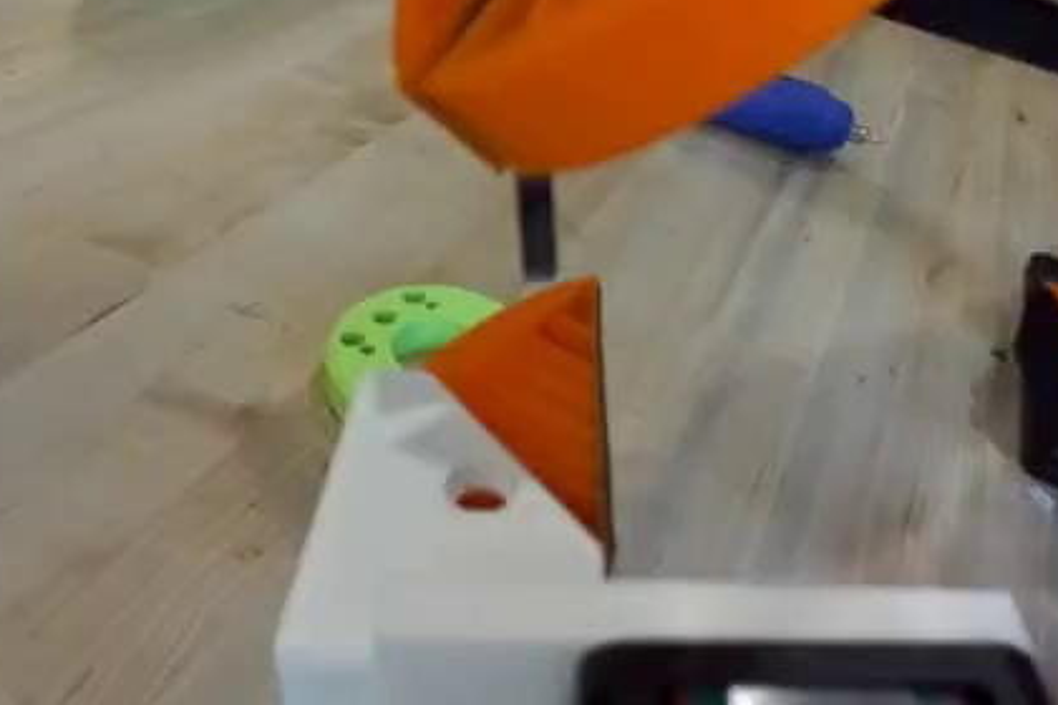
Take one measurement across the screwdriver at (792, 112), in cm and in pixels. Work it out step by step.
Actual span ~ 4.9 cm
Edge pixels: (779, 152), (802, 82)
Span in pixels = sqrt((802 - 779)**2 + (152 - 82)**2) = 74 px
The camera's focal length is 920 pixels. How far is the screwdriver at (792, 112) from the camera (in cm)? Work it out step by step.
Distance from the camera = focal length * actual span / span in pixels = 920 * 4.9 / 74 = 60.9 cm
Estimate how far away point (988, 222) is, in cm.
60.2
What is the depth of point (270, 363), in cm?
38.1
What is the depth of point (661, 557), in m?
0.339
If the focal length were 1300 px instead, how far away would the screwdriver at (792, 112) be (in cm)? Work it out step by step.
Distance from the camera = focal length * actual span / span in pixels = 1300 * 4.9 / 74 = 86.1 cm
